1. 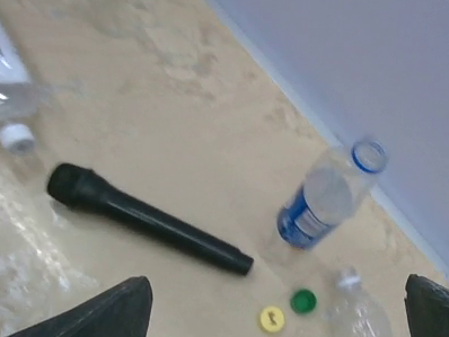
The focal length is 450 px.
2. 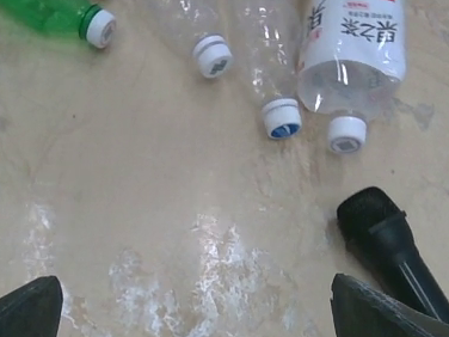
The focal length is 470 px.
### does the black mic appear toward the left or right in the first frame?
left

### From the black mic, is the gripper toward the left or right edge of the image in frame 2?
left

